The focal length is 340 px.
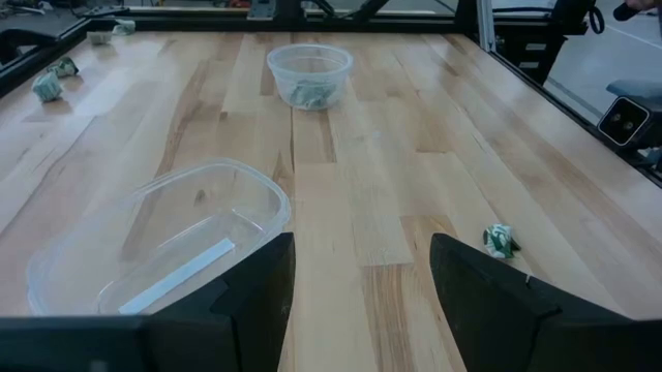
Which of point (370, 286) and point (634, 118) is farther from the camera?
point (634, 118)

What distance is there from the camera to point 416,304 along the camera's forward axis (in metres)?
0.223

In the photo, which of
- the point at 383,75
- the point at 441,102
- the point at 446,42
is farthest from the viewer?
the point at 446,42

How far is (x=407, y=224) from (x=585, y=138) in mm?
282

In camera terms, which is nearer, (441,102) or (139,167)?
(139,167)

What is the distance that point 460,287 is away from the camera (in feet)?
0.282

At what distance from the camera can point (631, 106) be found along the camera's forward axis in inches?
13.77

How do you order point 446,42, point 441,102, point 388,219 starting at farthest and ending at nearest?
1. point 446,42
2. point 441,102
3. point 388,219

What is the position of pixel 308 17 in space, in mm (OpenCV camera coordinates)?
(-50, -345, 667)

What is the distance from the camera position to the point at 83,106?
0.402 m

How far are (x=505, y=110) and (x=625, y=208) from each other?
0.621ft

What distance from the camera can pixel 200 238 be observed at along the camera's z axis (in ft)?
0.846

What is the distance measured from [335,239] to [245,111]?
0.229 meters

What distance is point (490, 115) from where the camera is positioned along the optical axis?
43.1 cm

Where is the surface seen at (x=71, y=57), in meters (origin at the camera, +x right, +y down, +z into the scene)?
(-0.407, -0.206, 0.515)

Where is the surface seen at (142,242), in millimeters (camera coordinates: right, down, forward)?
(-145, 40, 252)

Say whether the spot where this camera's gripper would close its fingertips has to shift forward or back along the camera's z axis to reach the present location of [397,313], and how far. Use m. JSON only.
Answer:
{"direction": "forward", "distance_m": 0.108}

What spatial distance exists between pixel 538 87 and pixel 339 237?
0.430 meters

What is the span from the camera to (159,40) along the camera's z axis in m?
0.585

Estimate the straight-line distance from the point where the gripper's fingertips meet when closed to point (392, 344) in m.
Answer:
0.121

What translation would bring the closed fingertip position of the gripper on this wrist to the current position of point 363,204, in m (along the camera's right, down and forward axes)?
(0.016, -0.006, 0.184)

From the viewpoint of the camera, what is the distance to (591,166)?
0.352 metres

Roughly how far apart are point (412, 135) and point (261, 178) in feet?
0.590

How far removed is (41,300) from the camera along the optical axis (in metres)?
0.213

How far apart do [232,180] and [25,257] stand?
0.157 metres

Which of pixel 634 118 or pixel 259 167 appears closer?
pixel 259 167

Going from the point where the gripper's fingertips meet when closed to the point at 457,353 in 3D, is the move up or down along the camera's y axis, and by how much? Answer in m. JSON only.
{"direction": "down", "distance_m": 0.079}
